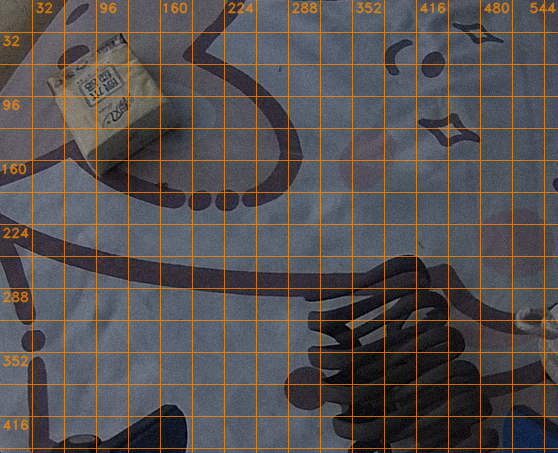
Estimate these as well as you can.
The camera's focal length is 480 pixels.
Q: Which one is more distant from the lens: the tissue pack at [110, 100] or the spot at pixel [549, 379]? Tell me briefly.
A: The tissue pack at [110, 100] sits farther back.
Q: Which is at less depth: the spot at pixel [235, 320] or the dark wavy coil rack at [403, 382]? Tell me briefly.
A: Looks like the dark wavy coil rack at [403, 382].
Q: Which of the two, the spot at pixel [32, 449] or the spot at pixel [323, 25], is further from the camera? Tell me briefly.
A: Looks like the spot at pixel [323, 25].
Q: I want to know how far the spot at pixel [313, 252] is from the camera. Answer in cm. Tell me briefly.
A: That's 23.7 centimeters.
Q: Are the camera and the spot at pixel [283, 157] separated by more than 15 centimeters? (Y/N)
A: Y
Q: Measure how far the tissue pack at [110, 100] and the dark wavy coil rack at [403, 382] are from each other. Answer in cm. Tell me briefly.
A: Best guess: 20.5 centimeters.
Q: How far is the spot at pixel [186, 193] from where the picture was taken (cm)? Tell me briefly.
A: It's 25.1 centimeters away.
